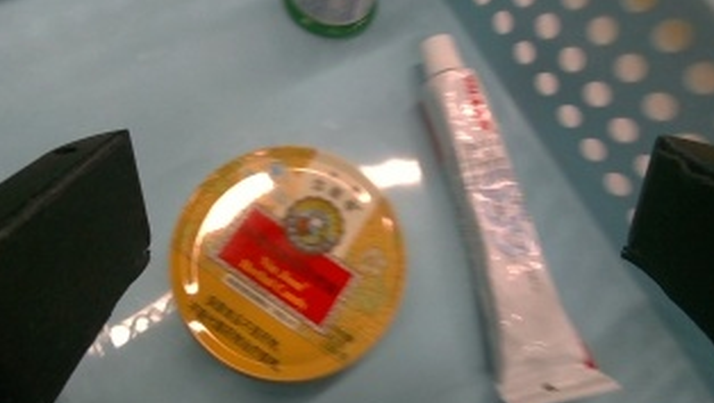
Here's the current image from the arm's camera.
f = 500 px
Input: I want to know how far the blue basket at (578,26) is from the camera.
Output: The blue basket at (578,26) sits about 16.2 cm away.
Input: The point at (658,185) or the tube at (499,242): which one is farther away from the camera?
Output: It's the tube at (499,242).
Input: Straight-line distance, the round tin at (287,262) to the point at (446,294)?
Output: That's roughly 6.2 cm.
